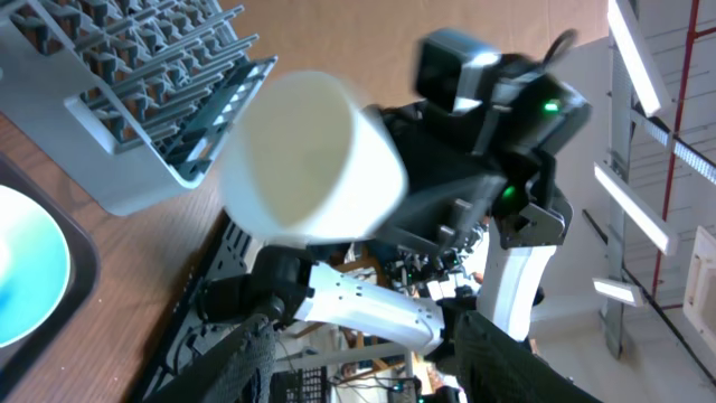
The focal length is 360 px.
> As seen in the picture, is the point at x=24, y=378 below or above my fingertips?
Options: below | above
below
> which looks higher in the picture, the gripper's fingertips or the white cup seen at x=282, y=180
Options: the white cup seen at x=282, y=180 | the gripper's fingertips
the white cup seen at x=282, y=180
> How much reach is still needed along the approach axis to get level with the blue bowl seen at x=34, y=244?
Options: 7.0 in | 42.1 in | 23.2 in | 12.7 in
7.0 in
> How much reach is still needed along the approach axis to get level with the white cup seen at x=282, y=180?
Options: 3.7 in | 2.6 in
2.6 in
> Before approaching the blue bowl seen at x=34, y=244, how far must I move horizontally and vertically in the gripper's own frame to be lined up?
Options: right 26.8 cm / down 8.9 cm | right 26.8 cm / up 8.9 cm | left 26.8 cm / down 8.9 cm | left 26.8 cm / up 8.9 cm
left 26.8 cm / down 8.9 cm
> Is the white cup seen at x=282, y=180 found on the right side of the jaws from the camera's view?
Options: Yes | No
No
